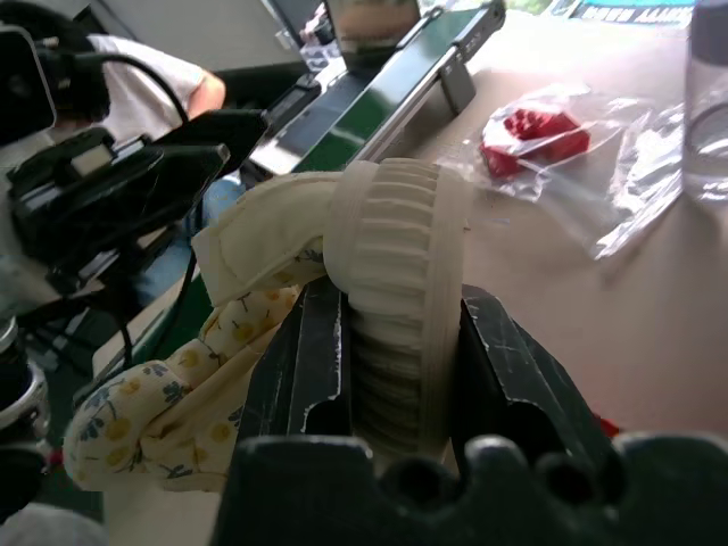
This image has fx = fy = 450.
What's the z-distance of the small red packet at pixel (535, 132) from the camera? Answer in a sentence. It's about 373 millimeters away.
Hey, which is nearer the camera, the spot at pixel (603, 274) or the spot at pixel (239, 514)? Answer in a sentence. The spot at pixel (239, 514) is closer.
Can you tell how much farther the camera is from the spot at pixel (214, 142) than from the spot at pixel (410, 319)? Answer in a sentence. The gap is 124 millimeters.
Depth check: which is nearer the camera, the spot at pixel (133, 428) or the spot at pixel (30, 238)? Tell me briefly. The spot at pixel (133, 428), by the look of it.
